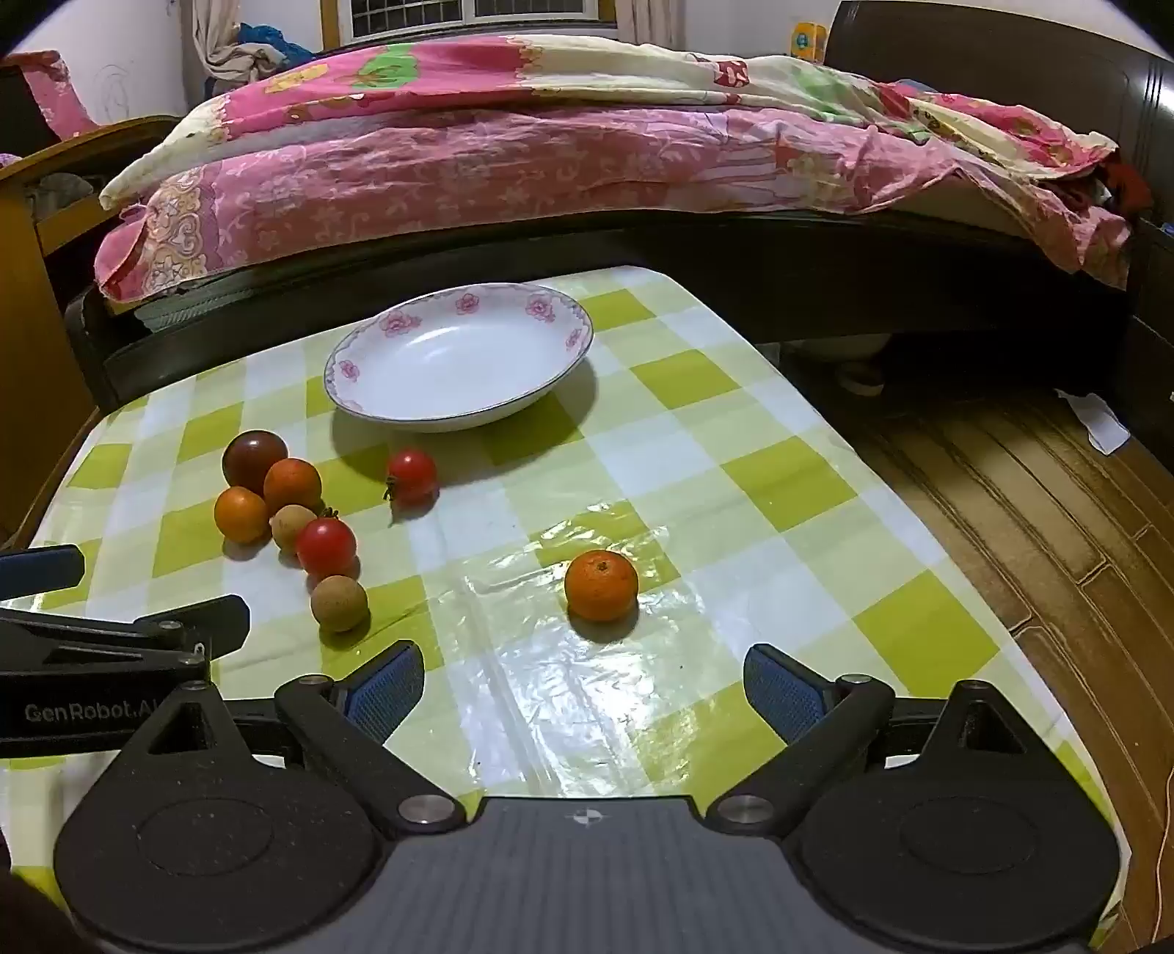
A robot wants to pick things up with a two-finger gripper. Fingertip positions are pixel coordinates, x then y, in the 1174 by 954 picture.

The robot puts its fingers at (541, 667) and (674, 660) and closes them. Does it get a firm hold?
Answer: No

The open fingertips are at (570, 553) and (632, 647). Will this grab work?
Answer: Yes

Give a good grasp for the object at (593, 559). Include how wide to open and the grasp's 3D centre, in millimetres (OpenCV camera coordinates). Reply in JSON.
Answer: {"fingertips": [[541, 601], [663, 591]], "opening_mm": 52, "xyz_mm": [4, 33, 228]}

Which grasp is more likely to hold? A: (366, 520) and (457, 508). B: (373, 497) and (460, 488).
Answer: B

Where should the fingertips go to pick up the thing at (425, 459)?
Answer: [[360, 500], [475, 481]]

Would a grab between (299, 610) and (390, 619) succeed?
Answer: Yes

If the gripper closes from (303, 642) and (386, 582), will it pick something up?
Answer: Yes

